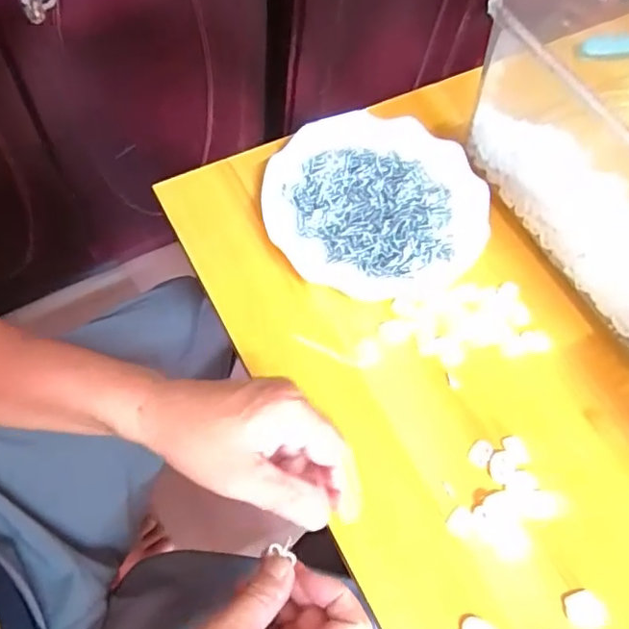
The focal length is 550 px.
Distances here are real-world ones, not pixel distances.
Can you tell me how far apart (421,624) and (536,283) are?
28.1cm

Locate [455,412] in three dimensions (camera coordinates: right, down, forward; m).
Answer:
(0.103, 0.075, 0.419)

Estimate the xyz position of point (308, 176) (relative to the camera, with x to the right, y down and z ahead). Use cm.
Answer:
(-0.8, -11.6, 48.9)

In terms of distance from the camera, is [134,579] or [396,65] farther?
[396,65]

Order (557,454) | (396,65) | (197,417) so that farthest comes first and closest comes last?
1. (396,65)
2. (557,454)
3. (197,417)

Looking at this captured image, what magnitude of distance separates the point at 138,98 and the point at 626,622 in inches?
29.19

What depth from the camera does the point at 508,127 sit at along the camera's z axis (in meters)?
0.501

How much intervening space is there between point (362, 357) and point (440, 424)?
3.03 inches

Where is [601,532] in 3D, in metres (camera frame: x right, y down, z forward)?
(0.193, 0.150, 0.386)

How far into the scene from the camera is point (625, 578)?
374mm

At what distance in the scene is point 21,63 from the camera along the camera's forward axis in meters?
0.630

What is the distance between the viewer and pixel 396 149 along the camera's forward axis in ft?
1.697

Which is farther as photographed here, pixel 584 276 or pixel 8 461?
pixel 584 276

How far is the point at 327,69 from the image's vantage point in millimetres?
858

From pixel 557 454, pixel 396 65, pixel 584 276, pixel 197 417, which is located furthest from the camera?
pixel 396 65

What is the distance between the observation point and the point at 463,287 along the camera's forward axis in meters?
0.460

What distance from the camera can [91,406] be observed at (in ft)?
0.981

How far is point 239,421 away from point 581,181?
35.9cm

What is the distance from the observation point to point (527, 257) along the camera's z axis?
1.596 feet

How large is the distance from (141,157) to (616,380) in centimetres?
65.3

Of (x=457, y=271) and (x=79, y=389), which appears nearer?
(x=79, y=389)

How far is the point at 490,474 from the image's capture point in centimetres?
39.8

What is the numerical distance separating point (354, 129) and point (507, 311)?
0.678ft
